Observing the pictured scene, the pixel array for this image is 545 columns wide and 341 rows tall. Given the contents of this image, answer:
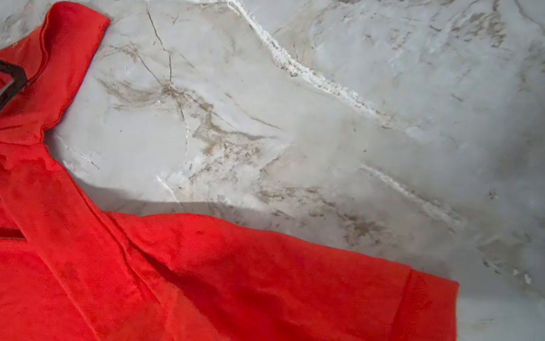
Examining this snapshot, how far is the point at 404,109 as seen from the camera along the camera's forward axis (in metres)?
0.254

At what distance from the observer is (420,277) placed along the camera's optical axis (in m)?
0.204

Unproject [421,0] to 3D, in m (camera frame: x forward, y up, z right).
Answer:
(0.284, 0.113, 0.105)

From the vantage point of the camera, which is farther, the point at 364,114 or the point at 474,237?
the point at 364,114

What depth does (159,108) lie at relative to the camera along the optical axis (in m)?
0.302

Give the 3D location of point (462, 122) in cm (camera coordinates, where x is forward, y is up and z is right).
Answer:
(24.2, 2.6, 11.7)

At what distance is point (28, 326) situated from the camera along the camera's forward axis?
24.4cm

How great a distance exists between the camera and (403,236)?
222mm

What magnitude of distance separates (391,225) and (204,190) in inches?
5.22

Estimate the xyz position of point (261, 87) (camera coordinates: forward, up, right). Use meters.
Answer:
(0.287, 0.060, -0.011)

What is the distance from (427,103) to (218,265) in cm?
17.1

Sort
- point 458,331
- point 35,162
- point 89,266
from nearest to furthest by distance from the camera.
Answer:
point 458,331 < point 89,266 < point 35,162

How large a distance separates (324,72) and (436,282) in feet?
0.517

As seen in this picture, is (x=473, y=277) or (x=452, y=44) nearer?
(x=473, y=277)

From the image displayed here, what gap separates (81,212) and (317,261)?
193 millimetres

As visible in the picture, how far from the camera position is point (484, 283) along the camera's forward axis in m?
0.204

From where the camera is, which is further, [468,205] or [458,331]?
[468,205]

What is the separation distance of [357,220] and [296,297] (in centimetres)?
6.2

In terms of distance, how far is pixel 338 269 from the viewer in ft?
0.679

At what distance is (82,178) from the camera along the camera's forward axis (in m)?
0.293

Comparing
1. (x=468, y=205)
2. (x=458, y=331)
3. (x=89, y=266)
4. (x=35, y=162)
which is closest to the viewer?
(x=458, y=331)

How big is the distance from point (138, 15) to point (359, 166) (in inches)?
10.44

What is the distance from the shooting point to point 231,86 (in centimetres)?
29.4
